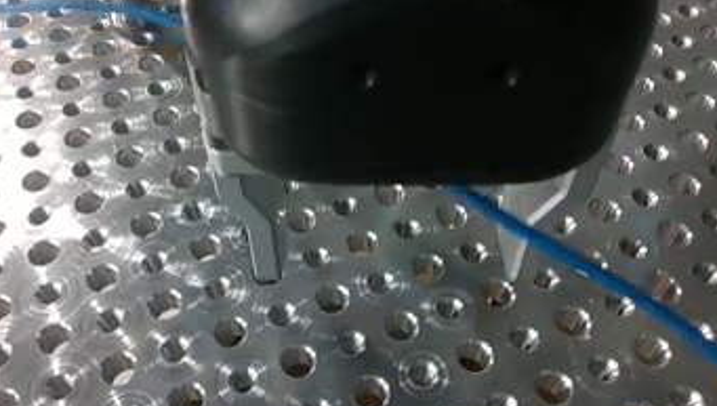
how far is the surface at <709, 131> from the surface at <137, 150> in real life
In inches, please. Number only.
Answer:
7.3
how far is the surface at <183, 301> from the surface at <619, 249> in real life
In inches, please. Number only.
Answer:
4.8
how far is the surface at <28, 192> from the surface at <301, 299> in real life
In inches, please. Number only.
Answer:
3.7
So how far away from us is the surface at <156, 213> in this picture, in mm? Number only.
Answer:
190
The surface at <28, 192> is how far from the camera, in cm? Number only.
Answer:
19.5
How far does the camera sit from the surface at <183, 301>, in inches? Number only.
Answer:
6.7
